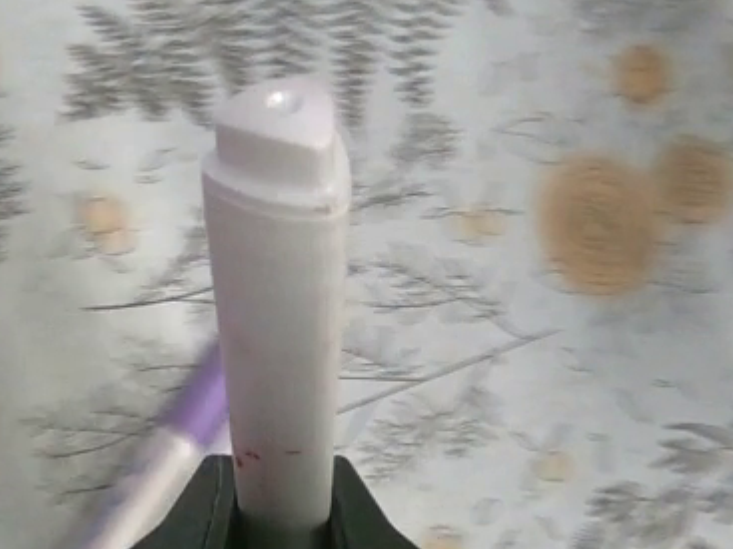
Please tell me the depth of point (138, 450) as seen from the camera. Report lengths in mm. Around 219 millimeters.
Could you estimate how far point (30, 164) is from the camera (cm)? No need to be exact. Close to 22 centimeters.
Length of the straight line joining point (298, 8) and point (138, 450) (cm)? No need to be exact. Best guess: 14 centimeters.
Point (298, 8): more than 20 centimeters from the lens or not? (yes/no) Yes.
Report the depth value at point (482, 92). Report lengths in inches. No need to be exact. It's roughly 11 inches from the lens.
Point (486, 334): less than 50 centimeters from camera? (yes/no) Yes.
